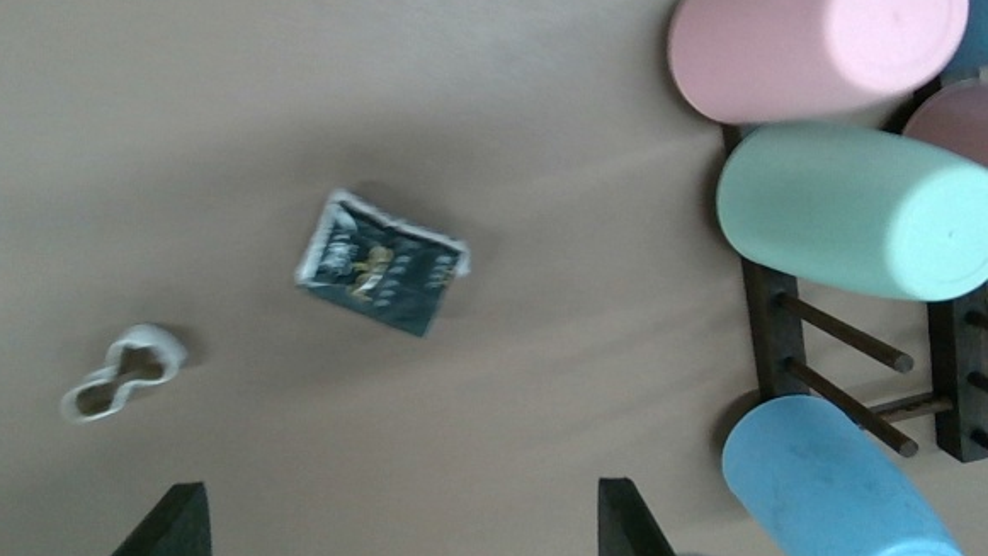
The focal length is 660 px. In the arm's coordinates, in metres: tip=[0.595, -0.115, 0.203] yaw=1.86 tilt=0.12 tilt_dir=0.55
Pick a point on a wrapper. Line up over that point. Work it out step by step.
Wrapper: pixel (380, 260)
Going straight down, the gripper lands at: (413, 283)
Offset right in the picture ≈ -0.016 m
Offset up in the picture ≈ 0.012 m
Picture right, in the arm's axes = (cos(yaw), sin(yaw)) = (cos(1.86), sin(1.86)) = (-0.285, 0.958)
Picture up, in the arm's axes = (-sin(yaw), cos(yaw)) = (-0.958, -0.285)
Move = offset right · picture right + offset up · picture up = -0.016 · (-0.285, 0.958) + 0.012 · (-0.958, -0.285) = (-0.007, -0.019) m
Goal = tip + move = (0.595, -0.115) + (-0.007, -0.019) = (0.588, -0.134) m
Length of the move = √((-0.007)² + (-0.019)²) = 0.02025 m
Lined up already (within 0.02 m)? 0.02025 ≥ 0.02, so no
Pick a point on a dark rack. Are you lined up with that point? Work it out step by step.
Dark rack: pixel (772, 334)
Going straight down, the gripper lands at: (413, 283)
Offset right in the picture ≈ 0.200 m
Offset up in the picture ≈ -0.033 m
Picture right, in the arm's axes = (cos(yaw), sin(yaw)) = (cos(1.86), sin(1.86)) = (-0.285, 0.958)
Picture up, in the arm's axes = (-sin(yaw), cos(yaw)) = (-0.958, -0.285)
Move = offset right · picture right + offset up · picture up = 0.200 · (-0.285, 0.958) + (-0.033) · (-0.958, -0.285) = (-0.025, 0.201) m
Goal = tip + move = (0.595, -0.115) + (-0.025, 0.201) = (0.570, 0.086) m
Length of the move = √((-0.025)² + 0.201²) = 0.203 m
Lined up (within 0.02 m)? 0.203 ≥ 0.02, so no
